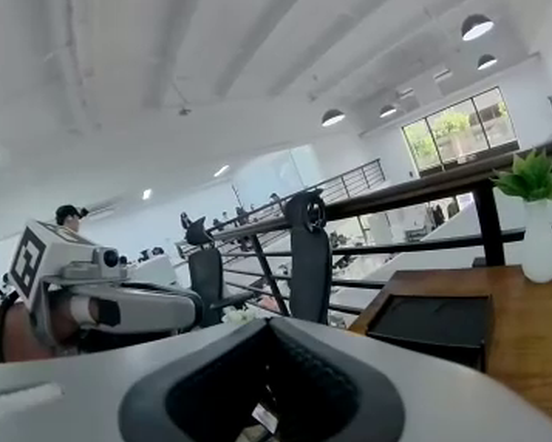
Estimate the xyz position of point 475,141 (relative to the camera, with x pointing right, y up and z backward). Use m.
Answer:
(5.892, 2.238, -5.410)

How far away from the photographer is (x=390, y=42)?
411.2cm

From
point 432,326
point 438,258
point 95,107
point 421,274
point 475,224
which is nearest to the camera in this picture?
point 432,326

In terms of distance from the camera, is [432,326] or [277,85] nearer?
[432,326]

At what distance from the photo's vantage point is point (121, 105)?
3425 millimetres

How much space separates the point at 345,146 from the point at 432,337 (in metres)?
7.379

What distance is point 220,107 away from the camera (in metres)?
4.699

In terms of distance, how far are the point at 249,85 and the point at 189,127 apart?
169.4 centimetres

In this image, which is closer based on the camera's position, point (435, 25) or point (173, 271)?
point (173, 271)

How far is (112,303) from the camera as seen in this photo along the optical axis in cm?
15.8

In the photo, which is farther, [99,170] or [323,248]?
[99,170]

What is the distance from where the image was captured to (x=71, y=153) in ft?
10.567

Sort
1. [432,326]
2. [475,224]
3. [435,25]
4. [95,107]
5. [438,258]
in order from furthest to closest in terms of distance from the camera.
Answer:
1. [435,25]
2. [95,107]
3. [438,258]
4. [475,224]
5. [432,326]

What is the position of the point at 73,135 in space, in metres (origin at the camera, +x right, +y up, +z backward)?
(-3.612, 1.470, -3.181)

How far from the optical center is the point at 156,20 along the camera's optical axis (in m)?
2.126

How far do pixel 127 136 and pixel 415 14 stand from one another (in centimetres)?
619.8

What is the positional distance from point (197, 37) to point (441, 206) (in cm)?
813.1

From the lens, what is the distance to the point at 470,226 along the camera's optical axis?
1.682 meters

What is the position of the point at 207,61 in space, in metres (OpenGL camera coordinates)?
(-1.188, 2.782, -3.446)

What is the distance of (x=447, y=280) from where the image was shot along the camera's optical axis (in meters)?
0.604

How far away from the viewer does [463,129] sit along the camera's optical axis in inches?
216.75

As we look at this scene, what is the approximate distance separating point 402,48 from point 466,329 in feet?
21.370

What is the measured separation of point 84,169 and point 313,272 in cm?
450.9
